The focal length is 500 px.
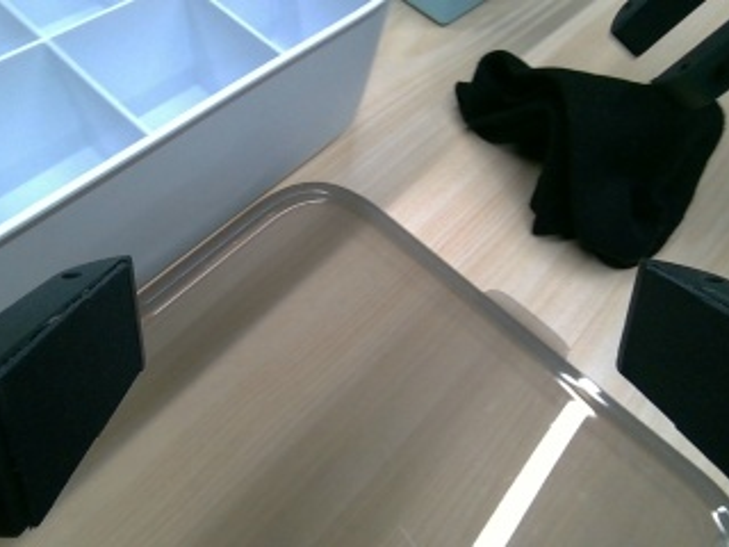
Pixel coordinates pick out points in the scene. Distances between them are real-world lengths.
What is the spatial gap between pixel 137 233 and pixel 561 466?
0.174 meters

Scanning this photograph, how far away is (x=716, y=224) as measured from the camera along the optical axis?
10.36 inches

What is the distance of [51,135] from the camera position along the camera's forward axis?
19.5 cm

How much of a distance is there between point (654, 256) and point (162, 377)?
0.759 ft

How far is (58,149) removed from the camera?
201 millimetres

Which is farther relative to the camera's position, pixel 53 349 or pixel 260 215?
pixel 260 215

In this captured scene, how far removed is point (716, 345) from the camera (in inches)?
2.96

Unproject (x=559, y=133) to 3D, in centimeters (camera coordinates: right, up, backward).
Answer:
(9.2, 6.6, -23.7)

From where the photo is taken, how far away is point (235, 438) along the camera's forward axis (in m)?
0.173

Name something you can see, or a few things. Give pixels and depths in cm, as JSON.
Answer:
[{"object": "limp black sock", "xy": [602, 149], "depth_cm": 23.9}, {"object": "white divided tray", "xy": [240, 126], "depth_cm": 16.3}]

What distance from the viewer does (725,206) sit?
271mm

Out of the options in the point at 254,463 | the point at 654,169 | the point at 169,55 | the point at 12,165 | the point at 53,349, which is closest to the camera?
the point at 53,349

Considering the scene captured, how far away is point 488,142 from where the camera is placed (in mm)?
263

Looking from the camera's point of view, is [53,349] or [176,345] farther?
[176,345]

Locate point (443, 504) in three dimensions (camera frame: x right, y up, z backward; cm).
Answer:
(2.7, -8.1, -17.4)

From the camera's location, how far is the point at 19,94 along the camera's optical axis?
17.4cm

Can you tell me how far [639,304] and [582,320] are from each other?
0.461 ft

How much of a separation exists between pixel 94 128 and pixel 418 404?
16.5 cm
